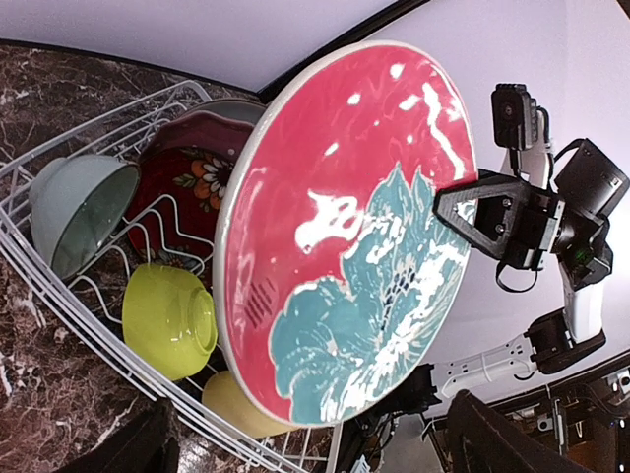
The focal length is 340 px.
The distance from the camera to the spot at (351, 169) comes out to 0.15m.
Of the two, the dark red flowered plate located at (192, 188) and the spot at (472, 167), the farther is the dark red flowered plate located at (192, 188).
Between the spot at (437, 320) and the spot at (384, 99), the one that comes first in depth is the spot at (384, 99).
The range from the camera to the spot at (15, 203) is 0.25m.
